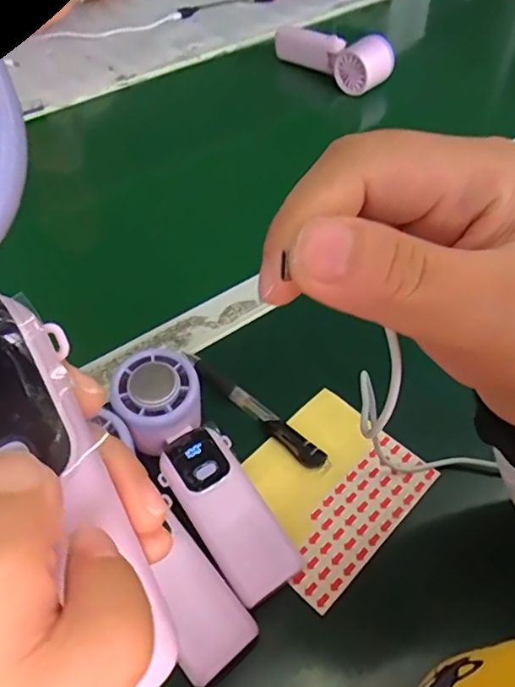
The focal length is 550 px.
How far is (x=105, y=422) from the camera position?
0.329 meters

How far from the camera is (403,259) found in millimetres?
120

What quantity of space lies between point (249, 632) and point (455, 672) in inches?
4.25

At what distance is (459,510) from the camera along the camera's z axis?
1.233ft

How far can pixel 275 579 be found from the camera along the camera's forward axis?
310 millimetres

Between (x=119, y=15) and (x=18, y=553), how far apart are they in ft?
3.248

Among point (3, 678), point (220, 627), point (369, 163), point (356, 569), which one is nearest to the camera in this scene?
point (3, 678)

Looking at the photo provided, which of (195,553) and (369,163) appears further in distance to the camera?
(195,553)

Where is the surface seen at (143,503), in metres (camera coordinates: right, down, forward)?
(-0.029, 0.040, 0.138)

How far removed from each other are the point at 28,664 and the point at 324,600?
0.261 m

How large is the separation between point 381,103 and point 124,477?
714 millimetres

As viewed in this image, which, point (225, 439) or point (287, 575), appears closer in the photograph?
point (287, 575)

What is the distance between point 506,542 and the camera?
0.364 metres

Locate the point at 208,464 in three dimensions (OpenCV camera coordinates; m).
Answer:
(-0.030, 0.073, 0.333)

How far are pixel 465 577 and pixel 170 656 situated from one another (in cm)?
30.2

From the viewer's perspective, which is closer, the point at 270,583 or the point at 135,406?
the point at 270,583

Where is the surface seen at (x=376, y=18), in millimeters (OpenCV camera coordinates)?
(228, -624, 1054)

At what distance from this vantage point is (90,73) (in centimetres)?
75.0

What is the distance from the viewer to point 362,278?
0.395 ft

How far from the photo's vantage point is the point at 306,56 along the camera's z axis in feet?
2.424

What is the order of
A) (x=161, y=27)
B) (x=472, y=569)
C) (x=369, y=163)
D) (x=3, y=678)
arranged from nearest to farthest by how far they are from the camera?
1. (x=3, y=678)
2. (x=369, y=163)
3. (x=472, y=569)
4. (x=161, y=27)

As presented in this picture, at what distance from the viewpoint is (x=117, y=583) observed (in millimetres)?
98
